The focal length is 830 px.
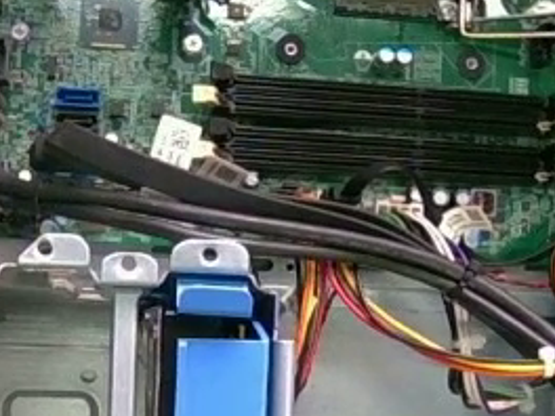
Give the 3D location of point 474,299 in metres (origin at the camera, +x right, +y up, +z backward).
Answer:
(0.064, -0.031, -0.277)

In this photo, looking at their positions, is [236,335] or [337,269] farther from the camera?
[337,269]

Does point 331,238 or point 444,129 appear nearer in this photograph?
point 331,238

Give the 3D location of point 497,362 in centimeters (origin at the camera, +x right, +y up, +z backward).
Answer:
(6.7, -4.8, -25.6)

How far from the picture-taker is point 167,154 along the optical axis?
0.259 m

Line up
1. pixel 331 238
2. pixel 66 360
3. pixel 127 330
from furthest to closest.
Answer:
pixel 66 360 → pixel 331 238 → pixel 127 330

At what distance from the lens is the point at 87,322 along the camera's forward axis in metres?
0.324

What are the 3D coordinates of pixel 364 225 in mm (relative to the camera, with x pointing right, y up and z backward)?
(28, -6, -274)

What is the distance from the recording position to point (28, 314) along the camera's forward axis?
1.059 feet

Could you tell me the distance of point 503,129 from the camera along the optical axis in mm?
350

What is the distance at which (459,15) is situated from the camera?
35.3cm

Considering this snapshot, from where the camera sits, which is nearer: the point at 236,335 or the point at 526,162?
the point at 236,335

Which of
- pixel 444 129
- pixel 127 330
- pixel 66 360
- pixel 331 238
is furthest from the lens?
pixel 444 129

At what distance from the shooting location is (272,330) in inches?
7.79

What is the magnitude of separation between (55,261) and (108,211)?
0.080 meters

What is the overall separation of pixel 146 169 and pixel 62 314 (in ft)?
0.314

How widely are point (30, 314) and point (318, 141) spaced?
0.434 ft

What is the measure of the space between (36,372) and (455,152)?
18.9 centimetres

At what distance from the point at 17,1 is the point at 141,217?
12.1cm

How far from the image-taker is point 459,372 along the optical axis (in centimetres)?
29.2

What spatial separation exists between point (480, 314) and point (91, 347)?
14.9cm

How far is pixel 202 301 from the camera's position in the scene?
0.180m

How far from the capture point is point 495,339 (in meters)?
0.289
